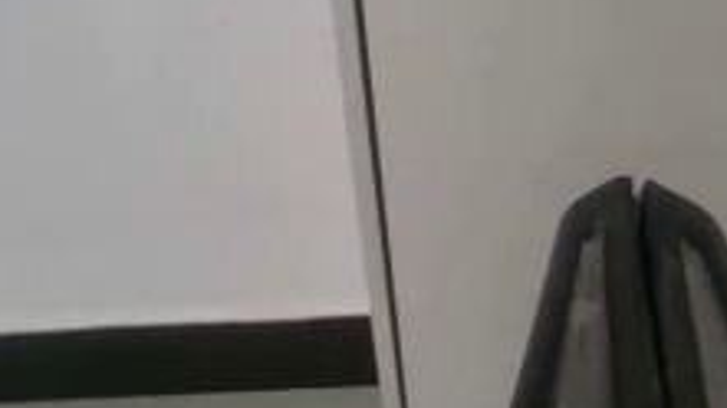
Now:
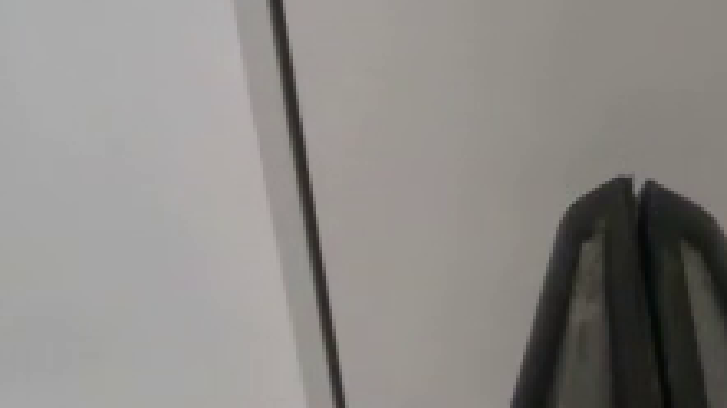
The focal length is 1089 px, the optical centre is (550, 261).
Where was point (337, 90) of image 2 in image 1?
out of view
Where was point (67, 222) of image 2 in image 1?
[138, 102]
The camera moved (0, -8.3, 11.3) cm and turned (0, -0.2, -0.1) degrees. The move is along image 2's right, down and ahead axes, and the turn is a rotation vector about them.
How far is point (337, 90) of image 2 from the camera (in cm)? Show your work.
In image 1: out of view, so can't triangulate
Estimated depth ≈ 26.5 cm
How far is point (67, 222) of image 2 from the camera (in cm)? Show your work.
In image 1: (138, 102)
Lens distortion: small
Without the rotation = (138, 102) rotated by (0, 0.2, 0.1) degrees = (143, 101)
Shift in y = 101 − 222 = -121 px
Pixels from centre = 101 − 261 = -160 px
Depth = (focal length × move down − pixels from centre × move ahead) / shift = (1089 × (-8.3) − (-160) × 11.3) / (-121) = (-9038.7 − (-1808)) / (-121) = -7230.7 / (-121) = 59.8 cm
